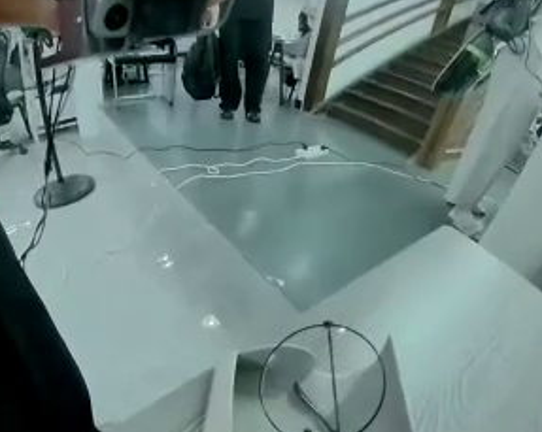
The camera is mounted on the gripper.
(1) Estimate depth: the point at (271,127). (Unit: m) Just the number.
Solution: 2.53
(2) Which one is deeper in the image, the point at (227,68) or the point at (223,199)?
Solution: point at (227,68)
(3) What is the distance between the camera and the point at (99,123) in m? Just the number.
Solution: 2.86
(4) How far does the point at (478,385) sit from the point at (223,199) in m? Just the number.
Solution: 1.55
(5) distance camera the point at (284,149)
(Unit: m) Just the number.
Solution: 2.17
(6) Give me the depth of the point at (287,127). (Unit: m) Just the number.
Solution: 2.57
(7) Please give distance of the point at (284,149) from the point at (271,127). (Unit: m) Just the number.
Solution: 0.47
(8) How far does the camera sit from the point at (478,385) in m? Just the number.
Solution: 0.17
